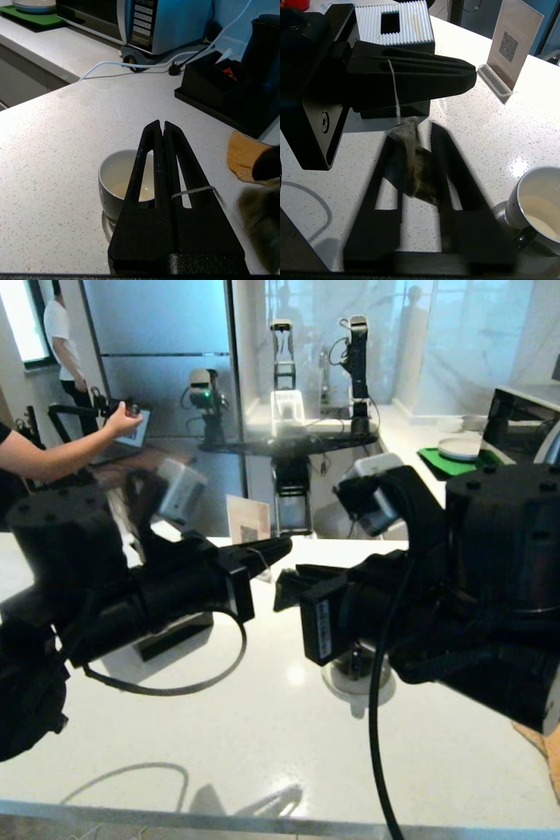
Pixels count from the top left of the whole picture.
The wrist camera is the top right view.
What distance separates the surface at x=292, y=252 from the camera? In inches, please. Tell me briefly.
The distance from the camera to the surface at x=292, y=252 is 41.3 inches.

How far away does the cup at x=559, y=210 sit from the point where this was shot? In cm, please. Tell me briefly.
The estimated depth of the cup at x=559, y=210 from the camera is 30.3 centimetres.

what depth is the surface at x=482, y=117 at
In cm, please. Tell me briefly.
Relative to the camera, the surface at x=482, y=117 sits at a depth of 48.9 centimetres.

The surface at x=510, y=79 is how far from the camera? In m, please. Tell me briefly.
The surface at x=510, y=79 appears at a camera distance of 0.513 metres.

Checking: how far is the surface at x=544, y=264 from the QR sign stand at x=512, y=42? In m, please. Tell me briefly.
From the surface at x=544, y=264 to the QR sign stand at x=512, y=42 it is 0.370 metres.

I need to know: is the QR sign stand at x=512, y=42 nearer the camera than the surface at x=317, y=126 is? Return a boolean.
False

